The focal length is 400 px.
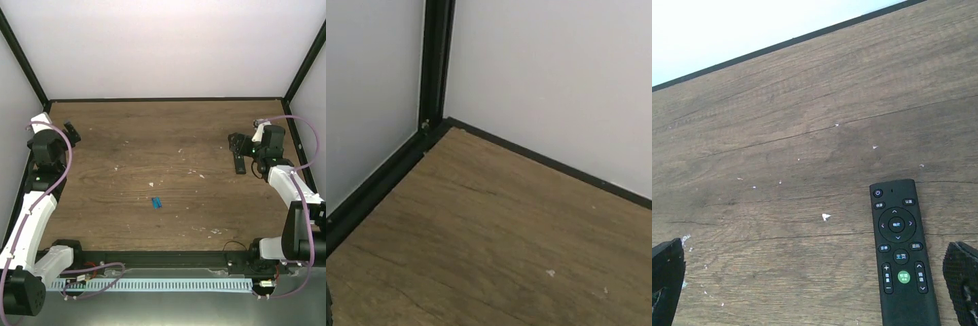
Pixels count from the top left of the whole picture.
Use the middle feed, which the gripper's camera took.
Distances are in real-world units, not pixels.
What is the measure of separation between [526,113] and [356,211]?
0.267 metres

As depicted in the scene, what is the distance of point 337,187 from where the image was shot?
0.513 meters

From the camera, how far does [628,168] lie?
568mm

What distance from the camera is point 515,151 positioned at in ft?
2.015

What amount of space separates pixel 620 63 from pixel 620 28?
1.73 inches

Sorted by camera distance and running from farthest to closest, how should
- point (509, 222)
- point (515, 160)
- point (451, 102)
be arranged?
point (451, 102) → point (515, 160) → point (509, 222)

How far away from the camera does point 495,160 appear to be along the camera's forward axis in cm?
57.3

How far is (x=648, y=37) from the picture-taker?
453 mm

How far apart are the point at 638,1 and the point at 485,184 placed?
0.951ft

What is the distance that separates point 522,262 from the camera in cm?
45.4

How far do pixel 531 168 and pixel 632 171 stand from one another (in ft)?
0.478

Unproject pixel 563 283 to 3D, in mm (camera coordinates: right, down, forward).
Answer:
(83, 132, 442)

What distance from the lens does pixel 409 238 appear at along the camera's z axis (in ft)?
1.493

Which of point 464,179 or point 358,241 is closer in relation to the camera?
point 358,241

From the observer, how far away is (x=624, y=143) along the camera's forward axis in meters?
0.548

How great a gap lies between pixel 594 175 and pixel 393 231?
0.306m

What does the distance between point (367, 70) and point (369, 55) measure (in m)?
0.018

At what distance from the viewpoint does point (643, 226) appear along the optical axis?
0.520 m

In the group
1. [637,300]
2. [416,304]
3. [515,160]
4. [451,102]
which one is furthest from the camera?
[451,102]

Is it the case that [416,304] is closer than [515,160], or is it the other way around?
[416,304]

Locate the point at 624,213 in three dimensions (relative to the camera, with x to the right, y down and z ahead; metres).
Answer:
(0.183, 0.068, 0.534)

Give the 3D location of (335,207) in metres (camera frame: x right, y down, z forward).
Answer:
(-0.194, 0.056, 0.528)

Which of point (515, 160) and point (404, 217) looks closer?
point (404, 217)
